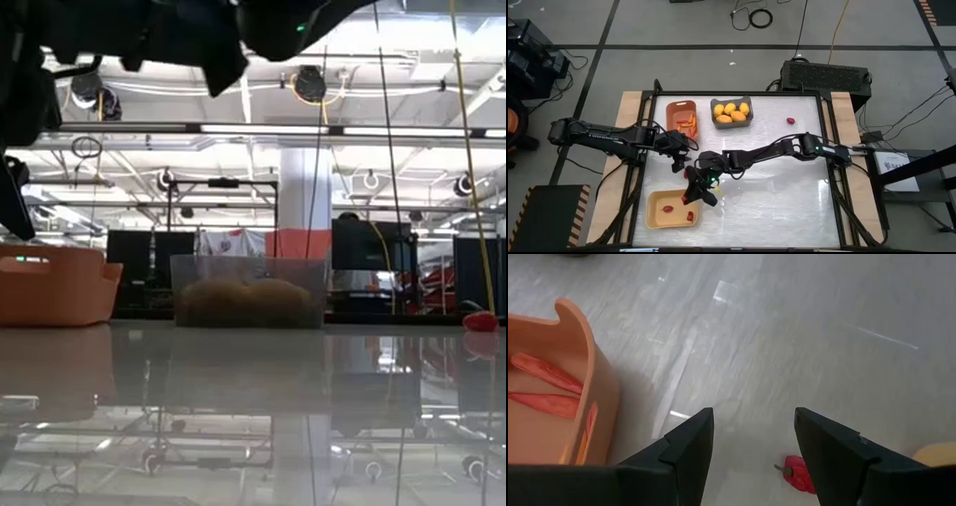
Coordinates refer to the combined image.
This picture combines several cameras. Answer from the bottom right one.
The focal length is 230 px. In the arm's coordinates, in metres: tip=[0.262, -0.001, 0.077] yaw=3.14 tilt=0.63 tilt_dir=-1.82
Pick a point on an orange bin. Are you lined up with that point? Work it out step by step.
Orange bin: pixel (600, 387)
Going straight down, the gripper lands at: (730, 430)
Offset right in the picture ≈ -0.079 m
Offset up in the picture ≈ 0.019 m
Picture right, in the arm's axes = (cos(yaw), sin(yaw)) = (cos(3.14), sin(3.14)) = (-1.000, 0.002)
Picture up, in the arm's axes = (-sin(yaw), cos(yaw)) = (-0.002, -1.000)
Move = offset right × picture right + offset up × picture up = -0.079 × (-1.000, 0.002) + 0.019 × (-0.002, -1.000) = (0.079, -0.019) m
New position = tip + move = (0.262, -0.001) + (0.079, -0.019) = (0.341, -0.020) m
Distance to move = √(0.079² + (-0.019)²) = 0.081 m
Lined up (within 0.02 m)? 0.081 ≥ 0.02, so no
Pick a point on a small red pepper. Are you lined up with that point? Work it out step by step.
Small red pepper: pixel (798, 472)
Going straight down, the gripper lands at: (730, 430)
Offset right in the picture ≈ 0.049 m
Offset up in the picture ≈ -0.032 m
Picture right, in the arm's axes = (cos(yaw), sin(yaw)) = (cos(3.14), sin(3.14)) = (-1.000, 0.002)
Picture up, in the arm's axes = (-sin(yaw), cos(yaw)) = (-0.002, -1.000)
Move = offset right × picture right + offset up × picture up = 0.049 × (-1.000, 0.002) + (-0.032) × (-0.002, -1.000) = (-0.049, 0.032) m
New position = tip + move = (0.262, -0.001) + (-0.049, 0.032) = (0.213, 0.031) m
Distance to move = √((-0.049)² + 0.032²) = 0.059 m
Lined up (within 0.02 m)? 0.059 ≥ 0.02, so no
